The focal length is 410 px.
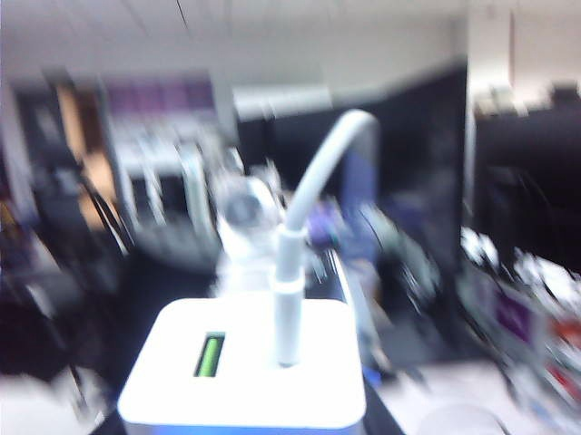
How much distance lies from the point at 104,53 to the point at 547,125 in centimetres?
513.9

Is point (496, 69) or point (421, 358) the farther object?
point (496, 69)

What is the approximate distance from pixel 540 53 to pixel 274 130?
15.122ft

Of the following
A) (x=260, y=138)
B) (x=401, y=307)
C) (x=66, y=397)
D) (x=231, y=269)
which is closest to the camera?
(x=66, y=397)

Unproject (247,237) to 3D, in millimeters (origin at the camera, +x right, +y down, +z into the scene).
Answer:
(-207, 93, 1760)

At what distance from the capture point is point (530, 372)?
2.616 feet

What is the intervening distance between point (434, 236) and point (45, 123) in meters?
5.015

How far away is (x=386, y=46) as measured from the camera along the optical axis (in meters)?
5.083

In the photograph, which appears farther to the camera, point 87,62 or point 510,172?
point 87,62

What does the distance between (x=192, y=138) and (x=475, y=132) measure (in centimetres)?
448.8

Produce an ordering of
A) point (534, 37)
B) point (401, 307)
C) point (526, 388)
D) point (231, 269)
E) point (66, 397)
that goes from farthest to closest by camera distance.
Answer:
point (534, 37) > point (231, 269) > point (401, 307) > point (66, 397) > point (526, 388)

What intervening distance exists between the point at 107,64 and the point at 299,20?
2.295 m

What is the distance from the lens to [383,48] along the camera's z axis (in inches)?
200.12

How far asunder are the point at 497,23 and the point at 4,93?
560.1cm

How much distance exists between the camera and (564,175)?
78.7 centimetres

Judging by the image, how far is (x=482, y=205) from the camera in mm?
1015

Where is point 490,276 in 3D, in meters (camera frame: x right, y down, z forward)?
(0.415, 0.130, 0.884)

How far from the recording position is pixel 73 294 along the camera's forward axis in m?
0.258

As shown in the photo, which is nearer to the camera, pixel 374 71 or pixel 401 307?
pixel 401 307

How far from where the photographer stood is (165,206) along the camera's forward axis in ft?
13.399

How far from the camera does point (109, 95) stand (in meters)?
4.907

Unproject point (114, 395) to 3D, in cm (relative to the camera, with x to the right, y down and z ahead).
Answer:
(-10.8, 10.7, 24.7)

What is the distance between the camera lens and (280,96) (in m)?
5.123
